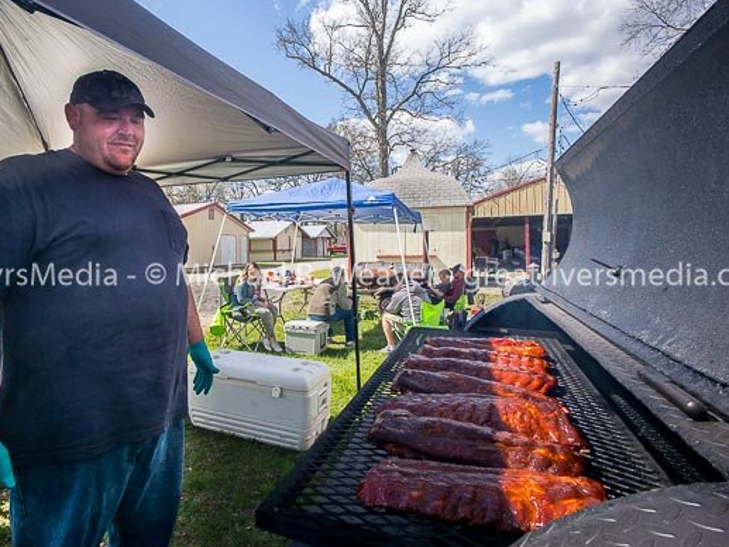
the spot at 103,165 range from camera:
132cm.
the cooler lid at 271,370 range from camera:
256cm.
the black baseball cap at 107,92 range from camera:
130cm.
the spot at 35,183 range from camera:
117cm.
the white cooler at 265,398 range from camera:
260cm.
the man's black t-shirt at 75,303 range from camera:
119cm.
